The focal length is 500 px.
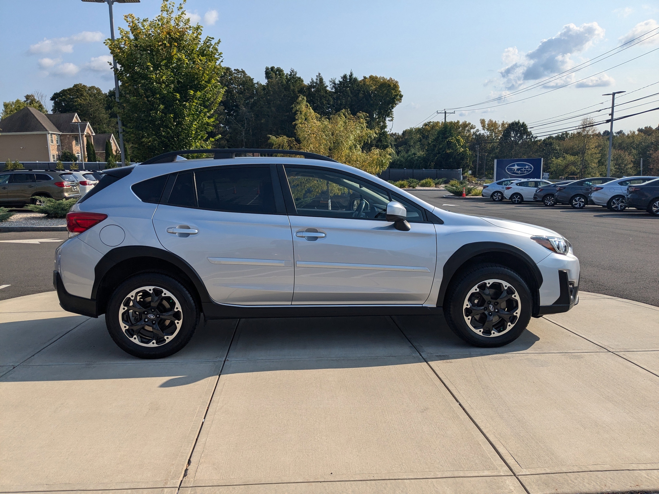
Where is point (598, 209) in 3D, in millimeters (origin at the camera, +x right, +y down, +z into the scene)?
(12946, -1801, 23906)

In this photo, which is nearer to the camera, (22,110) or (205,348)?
(205,348)

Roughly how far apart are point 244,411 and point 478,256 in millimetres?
2539

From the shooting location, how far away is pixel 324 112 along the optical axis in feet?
226

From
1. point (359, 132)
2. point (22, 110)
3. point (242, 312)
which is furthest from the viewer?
point (22, 110)

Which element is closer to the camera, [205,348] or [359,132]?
[205,348]

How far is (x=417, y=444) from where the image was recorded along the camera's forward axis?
305 centimetres

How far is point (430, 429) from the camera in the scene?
322 centimetres

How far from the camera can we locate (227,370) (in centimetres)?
417

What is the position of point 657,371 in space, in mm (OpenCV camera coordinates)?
(2699, 1023, 4094)

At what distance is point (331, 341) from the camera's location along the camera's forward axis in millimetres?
4902

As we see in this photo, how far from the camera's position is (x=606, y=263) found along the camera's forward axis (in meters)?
9.05

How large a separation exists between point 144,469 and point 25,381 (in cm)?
181

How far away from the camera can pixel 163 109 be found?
46.6ft

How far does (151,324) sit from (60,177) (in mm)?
18178

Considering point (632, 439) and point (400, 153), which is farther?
point (400, 153)

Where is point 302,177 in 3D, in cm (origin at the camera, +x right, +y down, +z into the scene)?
(-25, -64, 461)

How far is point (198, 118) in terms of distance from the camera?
48.5ft

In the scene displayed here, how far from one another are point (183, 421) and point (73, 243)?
6.58 feet

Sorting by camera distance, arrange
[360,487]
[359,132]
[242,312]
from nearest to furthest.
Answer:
[360,487], [242,312], [359,132]

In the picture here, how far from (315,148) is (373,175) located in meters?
15.6

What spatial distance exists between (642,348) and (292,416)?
134 inches

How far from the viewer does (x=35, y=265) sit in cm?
898
